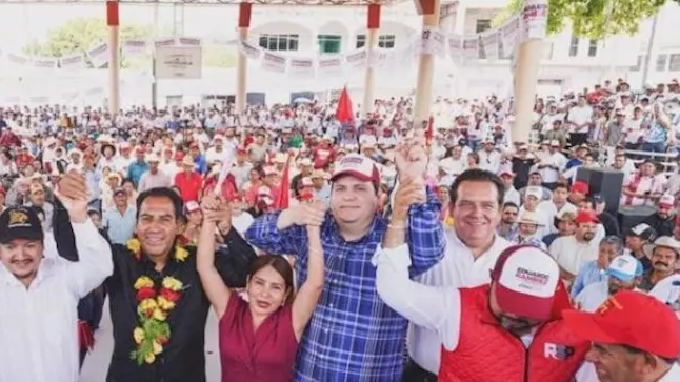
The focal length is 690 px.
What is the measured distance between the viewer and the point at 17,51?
49296 mm

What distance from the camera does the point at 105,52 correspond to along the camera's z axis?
2252 cm

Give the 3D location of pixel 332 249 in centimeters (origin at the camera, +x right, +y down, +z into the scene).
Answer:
(-4, 24, 283)

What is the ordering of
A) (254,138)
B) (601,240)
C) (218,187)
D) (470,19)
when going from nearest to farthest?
(218,187) → (601,240) → (254,138) → (470,19)

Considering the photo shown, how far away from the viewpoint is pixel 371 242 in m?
2.81

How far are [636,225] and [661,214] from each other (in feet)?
2.62

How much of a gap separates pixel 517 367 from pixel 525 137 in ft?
45.2

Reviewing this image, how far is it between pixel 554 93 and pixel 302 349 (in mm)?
38528

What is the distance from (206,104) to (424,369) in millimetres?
36706

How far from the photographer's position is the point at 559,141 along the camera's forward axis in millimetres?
17323

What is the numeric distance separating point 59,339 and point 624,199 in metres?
9.27

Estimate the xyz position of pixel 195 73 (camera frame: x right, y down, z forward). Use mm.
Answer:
(-4888, -3937, 23141)

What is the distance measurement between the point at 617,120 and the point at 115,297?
1599 centimetres

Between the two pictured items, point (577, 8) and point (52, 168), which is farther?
point (577, 8)

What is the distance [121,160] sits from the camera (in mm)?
11302

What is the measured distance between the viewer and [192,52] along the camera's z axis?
23042mm

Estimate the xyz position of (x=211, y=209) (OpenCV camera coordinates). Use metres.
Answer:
(-0.52, 0.08, 2.76)

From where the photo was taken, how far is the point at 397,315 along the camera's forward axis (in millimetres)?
2779

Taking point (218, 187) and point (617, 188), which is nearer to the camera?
point (218, 187)

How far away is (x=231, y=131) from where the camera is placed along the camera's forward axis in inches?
709

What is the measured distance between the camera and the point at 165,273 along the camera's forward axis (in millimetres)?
2743

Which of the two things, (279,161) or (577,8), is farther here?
(577,8)

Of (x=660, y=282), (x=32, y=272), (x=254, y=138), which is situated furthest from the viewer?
(x=254, y=138)
